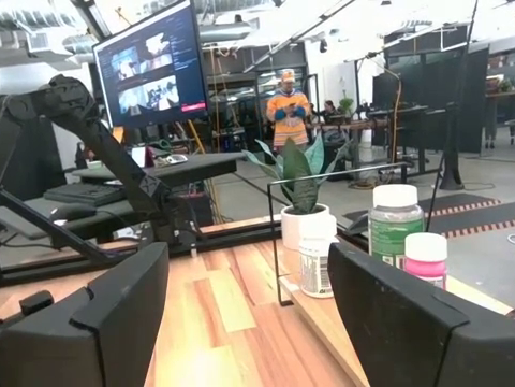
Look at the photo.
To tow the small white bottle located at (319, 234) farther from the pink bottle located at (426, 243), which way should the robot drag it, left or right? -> left
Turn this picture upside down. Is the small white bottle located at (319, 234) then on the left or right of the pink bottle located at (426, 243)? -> right
